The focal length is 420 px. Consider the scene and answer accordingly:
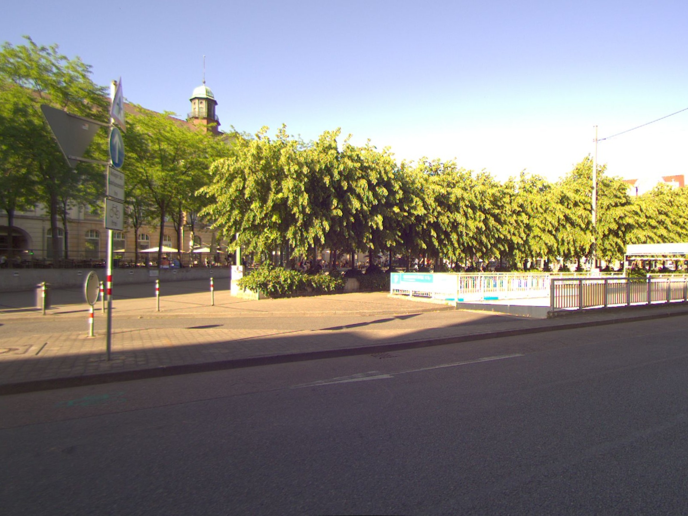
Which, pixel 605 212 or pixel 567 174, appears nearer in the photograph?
pixel 605 212

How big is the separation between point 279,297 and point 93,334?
806 centimetres

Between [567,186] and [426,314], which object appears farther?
[567,186]

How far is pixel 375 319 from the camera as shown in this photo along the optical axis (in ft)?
36.8

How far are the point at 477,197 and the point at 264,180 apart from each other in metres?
14.1

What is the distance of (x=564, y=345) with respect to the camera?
781cm

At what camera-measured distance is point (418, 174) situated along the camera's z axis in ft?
79.1

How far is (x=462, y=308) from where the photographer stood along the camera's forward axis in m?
14.1

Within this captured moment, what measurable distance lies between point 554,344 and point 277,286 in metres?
12.0

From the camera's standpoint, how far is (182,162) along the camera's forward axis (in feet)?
128

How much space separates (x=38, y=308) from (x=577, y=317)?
16.1 metres

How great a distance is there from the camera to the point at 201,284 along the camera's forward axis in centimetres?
2343

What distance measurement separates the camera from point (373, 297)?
16.2m

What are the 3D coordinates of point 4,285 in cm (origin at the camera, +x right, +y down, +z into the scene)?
(-1723, 135, 2251)

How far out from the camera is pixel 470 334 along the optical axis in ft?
30.4

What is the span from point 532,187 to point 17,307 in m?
28.3

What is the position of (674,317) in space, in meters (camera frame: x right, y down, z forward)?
(9.72, 1.67, 11.91)

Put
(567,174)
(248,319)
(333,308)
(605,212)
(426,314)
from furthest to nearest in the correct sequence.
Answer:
(567,174) > (605,212) > (333,308) > (426,314) > (248,319)

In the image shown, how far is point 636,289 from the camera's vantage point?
14371 mm

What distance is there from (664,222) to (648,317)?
2324 cm

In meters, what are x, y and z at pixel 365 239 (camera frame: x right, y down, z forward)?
(1.05, -0.86, 20.79)

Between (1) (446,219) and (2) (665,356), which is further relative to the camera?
(1) (446,219)

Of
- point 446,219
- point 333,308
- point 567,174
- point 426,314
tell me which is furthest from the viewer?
point 567,174
